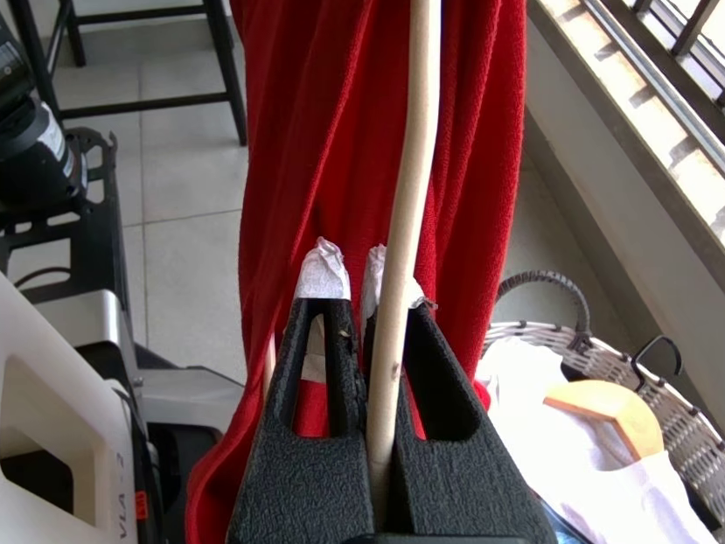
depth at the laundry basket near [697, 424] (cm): 61.9
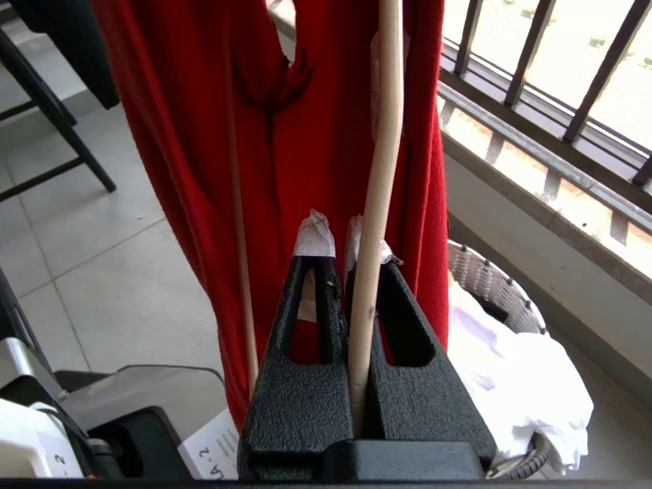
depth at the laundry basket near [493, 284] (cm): 66.1
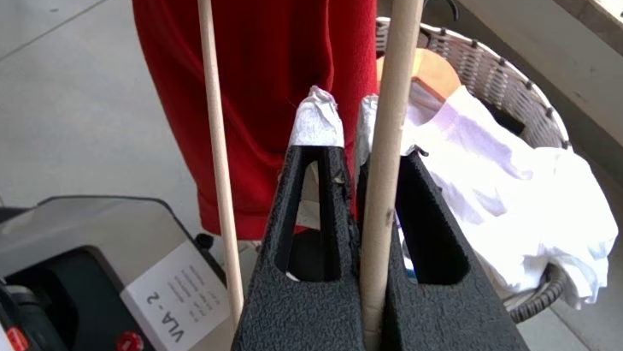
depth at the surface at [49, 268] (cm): 66.8
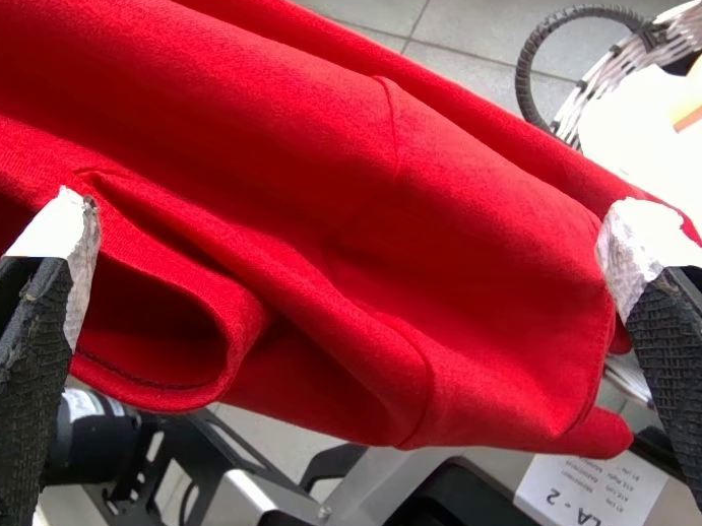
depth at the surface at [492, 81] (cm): 107.0
